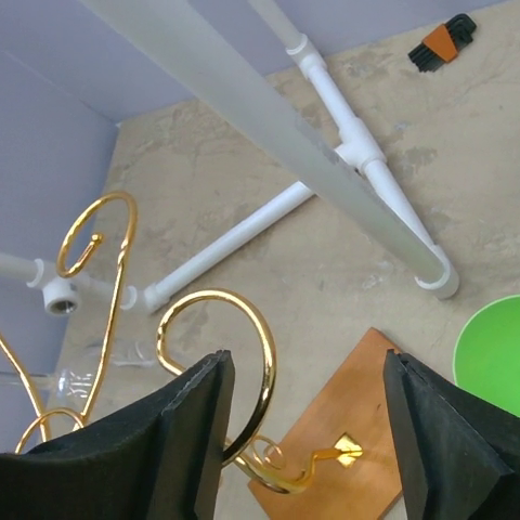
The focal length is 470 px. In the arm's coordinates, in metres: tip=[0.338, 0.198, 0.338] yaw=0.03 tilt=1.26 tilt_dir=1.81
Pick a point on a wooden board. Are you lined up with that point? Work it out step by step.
Wooden board: at (350, 493)
Spot straight below the gripper: (507, 416)
Offset right in the image ≈ -0.143 m
Offset up in the image ≈ -0.063 m
Image right, in the arm's axes = (cos(yaw), sin(yaw)) = (cos(0.03), sin(0.03)) = (1.000, 0.030)
Image up, in the arm's axes = (-sin(yaw), cos(yaw)) = (-0.030, 1.000)
Move = offset right × image right + offset up × image up = -0.143 × (1.000, 0.030) + (-0.063) × (-0.030, 1.000) = (-0.141, -0.067) m
Target = tip + move = (0.338, 0.198) + (-0.141, -0.067) = (0.197, 0.131) m
Length of the move = √((-0.141)² + (-0.067)²) = 0.156 m
Lined up (within 0.02 m)? 0.156 ≥ 0.02, so no
